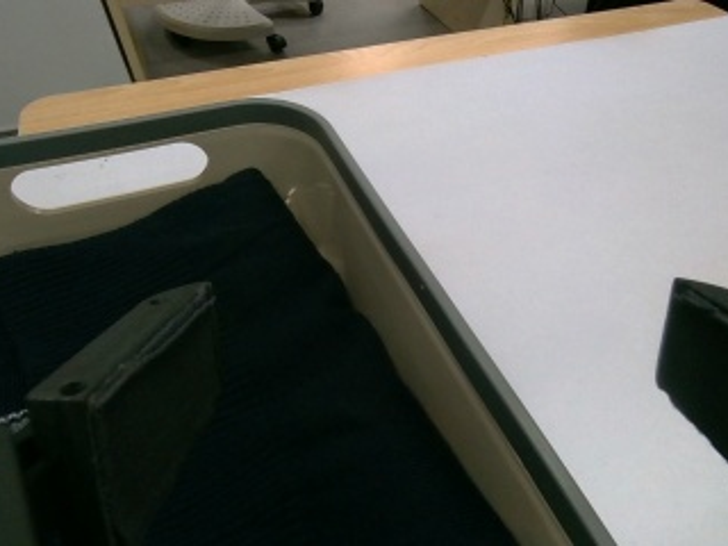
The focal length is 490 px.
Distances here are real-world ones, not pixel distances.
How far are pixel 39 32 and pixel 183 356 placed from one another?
1425 mm

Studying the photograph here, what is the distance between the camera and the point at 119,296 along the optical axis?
20.7 cm

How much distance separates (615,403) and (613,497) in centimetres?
4.5

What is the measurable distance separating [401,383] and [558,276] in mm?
145

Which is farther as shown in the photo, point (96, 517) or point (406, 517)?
point (406, 517)

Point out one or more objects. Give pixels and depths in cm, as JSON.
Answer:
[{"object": "cloth", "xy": [290, 376], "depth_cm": 19.1}, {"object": "tub", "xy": [381, 262], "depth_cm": 18.9}]

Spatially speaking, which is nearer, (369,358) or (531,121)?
(369,358)

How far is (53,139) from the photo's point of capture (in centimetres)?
21.4

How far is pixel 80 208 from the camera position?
23.9 centimetres

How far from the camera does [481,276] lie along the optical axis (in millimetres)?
283

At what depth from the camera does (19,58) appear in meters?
1.18

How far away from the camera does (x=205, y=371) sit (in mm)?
88

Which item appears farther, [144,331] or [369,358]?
[369,358]

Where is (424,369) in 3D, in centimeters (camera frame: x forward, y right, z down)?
(17.7, 2.2, 3.5)

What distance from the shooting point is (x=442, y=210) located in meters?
0.32

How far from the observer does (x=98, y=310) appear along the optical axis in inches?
7.98

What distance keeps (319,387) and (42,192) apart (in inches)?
10.11

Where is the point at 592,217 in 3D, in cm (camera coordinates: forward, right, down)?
(31.7, 15.1, -3.7)
